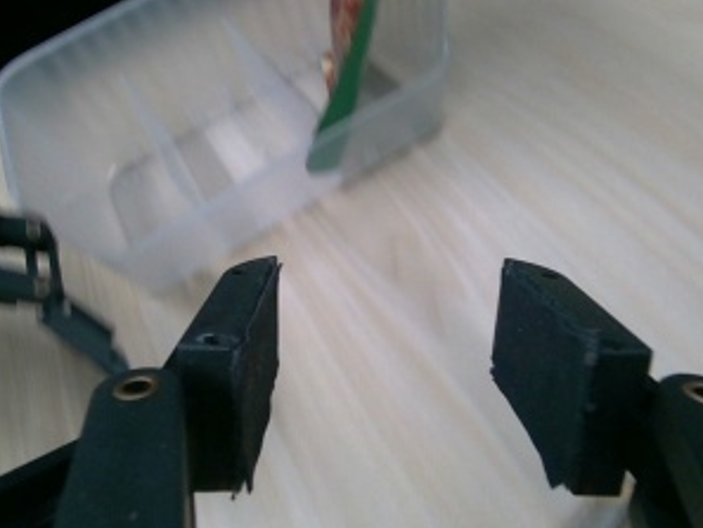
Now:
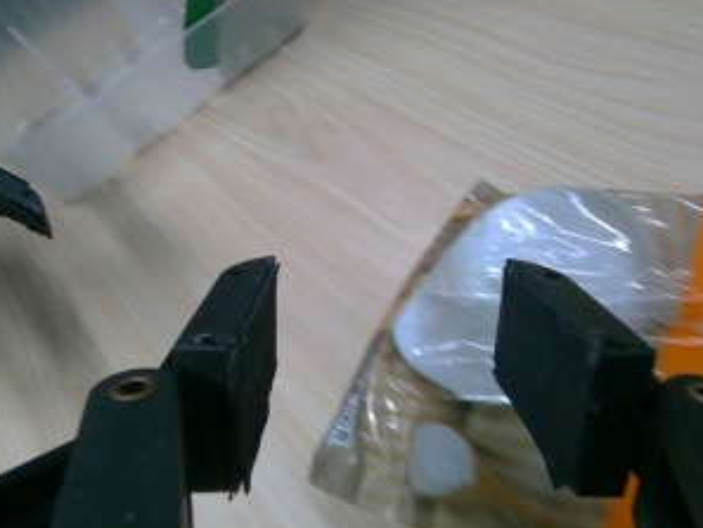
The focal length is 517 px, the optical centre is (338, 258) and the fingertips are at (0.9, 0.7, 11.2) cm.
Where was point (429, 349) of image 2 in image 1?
out of view
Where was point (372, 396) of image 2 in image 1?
out of view
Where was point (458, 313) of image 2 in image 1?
out of view
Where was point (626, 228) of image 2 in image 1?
out of view
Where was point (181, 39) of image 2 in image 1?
[308, 147]
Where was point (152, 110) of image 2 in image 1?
[259, 210]
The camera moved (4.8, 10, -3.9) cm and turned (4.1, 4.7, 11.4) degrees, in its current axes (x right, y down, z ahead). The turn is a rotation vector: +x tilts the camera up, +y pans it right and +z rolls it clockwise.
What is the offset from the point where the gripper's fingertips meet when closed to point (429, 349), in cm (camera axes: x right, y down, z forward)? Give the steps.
Same point in image 1: out of view, so can't triangulate
Depth by eye ≈ 17.2 cm
Right of the camera = (x − centre x) × depth ÷ focal length = (429 − 338) × 17.2 ÷ 517 = 3.0 cm
Down from the camera = (y − centre y) × depth ÷ focal length = (349 − 258) × 17.2 ÷ 517 = 3.0 cm
From the fingertips = (right, down, depth) − fingertips = (3.0, 3.0, 17.2) − (0.9, 0.7, 11.2) = (2.1, 2.3, 6.0) cm
Between the fingers? no
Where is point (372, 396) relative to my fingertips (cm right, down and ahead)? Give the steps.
Same point in image 1: out of view, so can't triangulate
Depth by eye ≈ 17.5 cm
Right of the camera = (x − centre x) × depth ÷ focal length = (372 − 338) × 17.5 ÷ 517 = 1.2 cm
Down from the camera = (y − centre y) × depth ÷ focal length = (396 − 258) × 17.5 ÷ 517 = 4.7 cm
From the fingertips = (right, down, depth) − fingertips = (1.2, 4.7, 17.5) − (0.9, 0.7, 11.2) = (0.3, 4.0, 6.3) cm
Between the fingers? no
